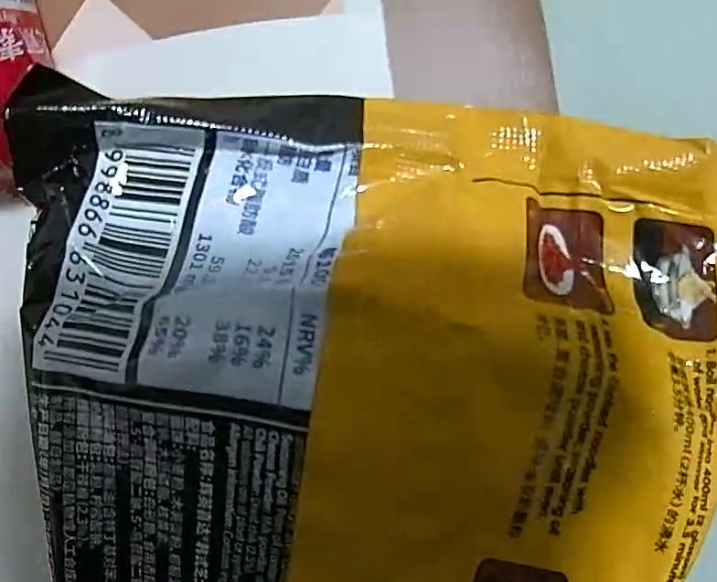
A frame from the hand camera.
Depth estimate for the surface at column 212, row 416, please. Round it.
6 cm

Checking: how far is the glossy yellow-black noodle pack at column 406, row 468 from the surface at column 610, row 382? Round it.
2 cm

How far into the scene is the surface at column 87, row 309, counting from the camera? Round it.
6 cm

